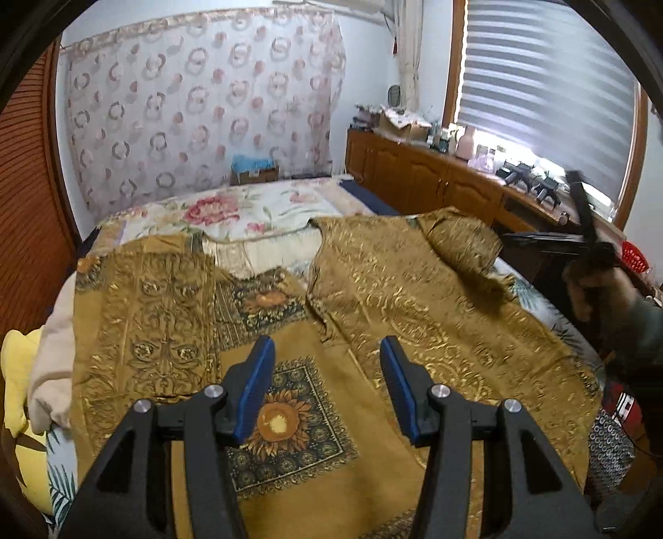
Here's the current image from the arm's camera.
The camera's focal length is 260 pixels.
How far does the cardboard box at (255, 174) sit from the gold-brown patterned garment at (414, 299), in centimeters? Use a full sentence.
Answer: The gold-brown patterned garment at (414, 299) and the cardboard box at (255, 174) sit about 173 cm from each other.
How far does the spot at (272, 157) sit from the spot at (376, 162), in centimeters? Use a full sentence.
Answer: The spot at (376, 162) and the spot at (272, 157) sit about 84 cm from each other.
How far does the spot at (377, 116) sit from the spot at (319, 93), in centimeters? Use a full sentence.
Answer: The spot at (319, 93) and the spot at (377, 116) sit about 51 cm from each other.
